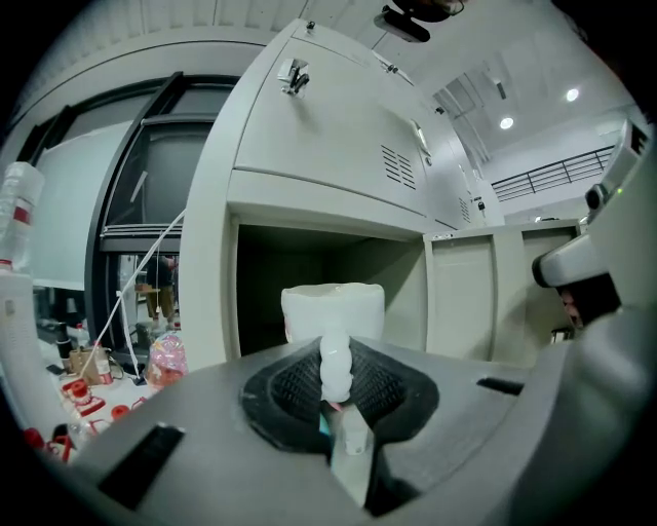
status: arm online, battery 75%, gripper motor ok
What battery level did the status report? 75%
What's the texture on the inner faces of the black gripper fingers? A fine grid of small bumps
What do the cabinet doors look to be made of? Painted metal
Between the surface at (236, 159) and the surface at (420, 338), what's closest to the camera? surface at (236, 159)
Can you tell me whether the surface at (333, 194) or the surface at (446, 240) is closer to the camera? surface at (333, 194)
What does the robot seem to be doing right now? It seems to be moving a white object into or out of an open locker.
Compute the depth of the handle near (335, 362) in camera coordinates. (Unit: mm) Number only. 97
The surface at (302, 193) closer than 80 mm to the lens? no
